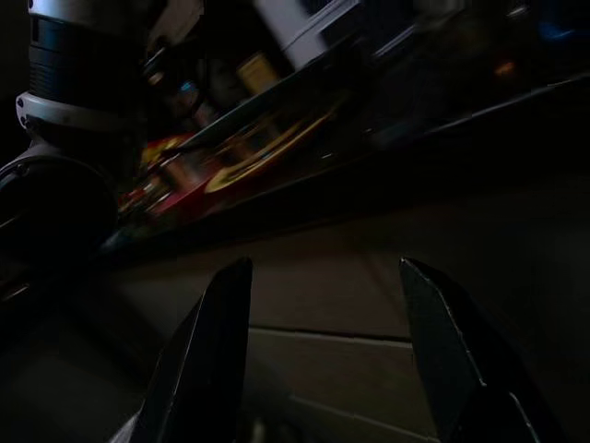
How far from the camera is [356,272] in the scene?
0.414m

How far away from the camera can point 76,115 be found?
0.227 meters

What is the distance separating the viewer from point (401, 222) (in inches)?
12.87

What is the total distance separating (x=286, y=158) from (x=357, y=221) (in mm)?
111

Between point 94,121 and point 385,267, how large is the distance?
0.286 metres

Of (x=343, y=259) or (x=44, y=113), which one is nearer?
(x=44, y=113)

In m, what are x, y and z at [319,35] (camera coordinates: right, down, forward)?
(0.044, -0.299, 0.643)

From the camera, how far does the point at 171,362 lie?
0.070 m

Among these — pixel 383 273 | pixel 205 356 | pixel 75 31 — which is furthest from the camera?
pixel 383 273

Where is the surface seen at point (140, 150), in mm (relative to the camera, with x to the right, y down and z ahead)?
(-110, -42, 267)

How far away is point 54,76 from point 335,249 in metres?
0.289

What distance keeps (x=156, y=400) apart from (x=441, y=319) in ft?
0.196

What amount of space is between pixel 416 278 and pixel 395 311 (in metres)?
0.347

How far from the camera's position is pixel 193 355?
0.229 ft

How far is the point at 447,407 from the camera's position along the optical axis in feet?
0.249

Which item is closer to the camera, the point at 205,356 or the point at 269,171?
the point at 205,356

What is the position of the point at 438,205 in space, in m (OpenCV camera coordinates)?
(0.113, -0.003, 0.291)

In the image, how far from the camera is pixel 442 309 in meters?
0.082

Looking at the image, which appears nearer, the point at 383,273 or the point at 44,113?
the point at 44,113

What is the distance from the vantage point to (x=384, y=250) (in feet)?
1.194

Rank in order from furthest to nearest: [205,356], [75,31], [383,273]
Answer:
[383,273]
[75,31]
[205,356]

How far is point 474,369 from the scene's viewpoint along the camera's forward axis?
0.221 feet

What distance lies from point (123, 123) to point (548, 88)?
0.249 metres
